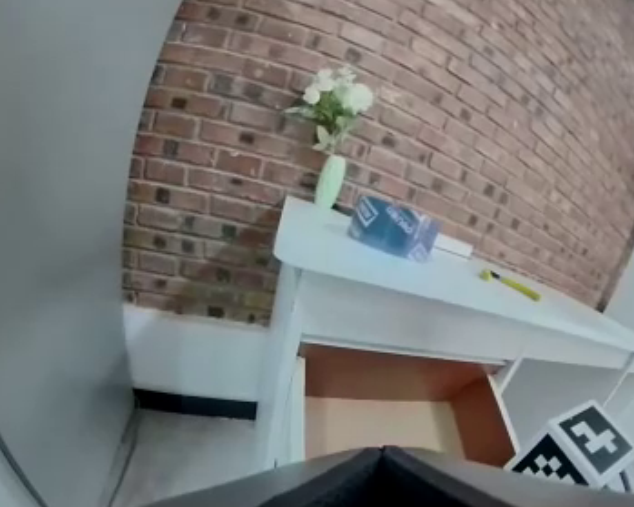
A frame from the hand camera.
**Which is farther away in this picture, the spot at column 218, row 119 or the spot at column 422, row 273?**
The farther one is the spot at column 218, row 119.

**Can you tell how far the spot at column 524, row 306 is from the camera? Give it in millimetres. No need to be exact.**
That's 230 millimeters.

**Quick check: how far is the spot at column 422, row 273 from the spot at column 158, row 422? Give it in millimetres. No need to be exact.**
It comes to 940 millimeters.

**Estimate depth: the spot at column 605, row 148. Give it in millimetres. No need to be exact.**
Somewhere near 819 millimeters.

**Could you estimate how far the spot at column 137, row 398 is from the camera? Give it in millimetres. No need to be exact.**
Maybe 776 millimeters.

